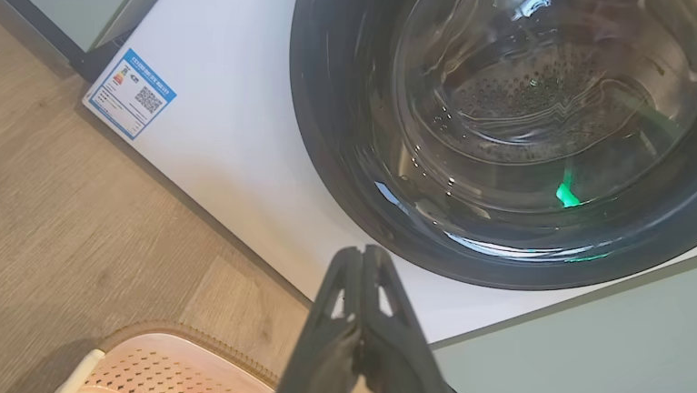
Question: Report the point-to-point distance between the spot at (486, 202) and the spot at (556, 372). I need it in inches. Just the number.
Answer: 16.4

Question: Camera-to-spot at (556, 372) range, in inches? Just the number.
Answer: 29.1

Question: Estimate how far from the lens the spot at (596, 115) is. I need it in inches. Just the number.
Answer: 18.0

Question: What is the depth value of the spot at (455, 238), in inches? Just the number.
Answer: 20.9

Question: How far off is the spot at (486, 202) from whoever took this picture, in inches? Just the number.
Answer: 20.4

Question: What's the range from the camera to the spot at (406, 238), in inches? Just the number.
Answer: 21.1

Question: The spot at (592, 102) — depth, in inches? Just the number.
Answer: 17.8

